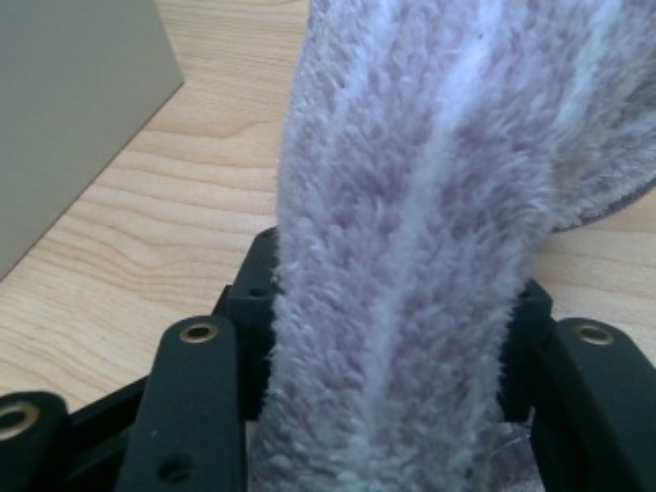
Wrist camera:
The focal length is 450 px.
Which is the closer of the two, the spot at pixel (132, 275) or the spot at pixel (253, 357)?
The spot at pixel (253, 357).
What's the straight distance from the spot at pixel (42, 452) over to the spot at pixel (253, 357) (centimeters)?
3.3 cm.
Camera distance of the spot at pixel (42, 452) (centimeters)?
5.1 cm.
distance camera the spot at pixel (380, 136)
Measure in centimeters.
6.4 cm.
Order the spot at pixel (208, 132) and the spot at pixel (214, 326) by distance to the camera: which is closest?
The spot at pixel (214, 326).
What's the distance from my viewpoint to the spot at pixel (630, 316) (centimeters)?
12.7 cm.
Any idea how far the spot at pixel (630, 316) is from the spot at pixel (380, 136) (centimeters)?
10.9 cm.
